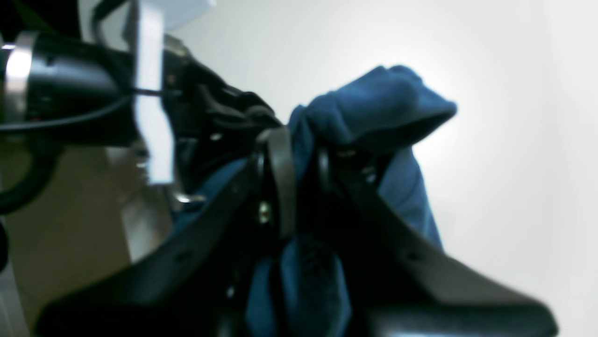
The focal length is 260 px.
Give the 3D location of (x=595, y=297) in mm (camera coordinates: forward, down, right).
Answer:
(185, 96, 220)

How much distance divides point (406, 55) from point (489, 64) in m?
0.073

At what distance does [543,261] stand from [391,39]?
0.222 m

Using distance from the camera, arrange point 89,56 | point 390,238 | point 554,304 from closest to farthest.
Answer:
1. point 390,238
2. point 89,56
3. point 554,304

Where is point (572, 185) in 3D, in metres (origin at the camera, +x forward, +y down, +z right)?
(0.203, 0.013, 0.219)

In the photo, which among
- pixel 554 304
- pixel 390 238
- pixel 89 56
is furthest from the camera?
pixel 554 304

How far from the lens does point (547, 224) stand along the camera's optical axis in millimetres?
198

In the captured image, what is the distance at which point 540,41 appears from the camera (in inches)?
9.03

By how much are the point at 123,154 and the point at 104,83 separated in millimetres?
144

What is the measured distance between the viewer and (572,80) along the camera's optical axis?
220 millimetres

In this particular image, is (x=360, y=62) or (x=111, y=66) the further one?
(x=360, y=62)

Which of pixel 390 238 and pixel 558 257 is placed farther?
pixel 558 257

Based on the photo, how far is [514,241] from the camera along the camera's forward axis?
198 mm

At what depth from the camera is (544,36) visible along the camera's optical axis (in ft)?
0.755

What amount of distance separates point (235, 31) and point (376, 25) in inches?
5.47

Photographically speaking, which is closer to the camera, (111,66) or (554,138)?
(111,66)

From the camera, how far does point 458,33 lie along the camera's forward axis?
0.237 m

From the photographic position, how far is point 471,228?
7.96 inches

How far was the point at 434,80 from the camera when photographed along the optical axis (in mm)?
229

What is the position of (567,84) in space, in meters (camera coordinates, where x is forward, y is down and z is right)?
(0.219, -0.073, 0.234)

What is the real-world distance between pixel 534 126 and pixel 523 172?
0.042 m

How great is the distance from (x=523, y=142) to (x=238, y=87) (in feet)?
0.837

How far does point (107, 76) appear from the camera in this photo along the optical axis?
12.3cm
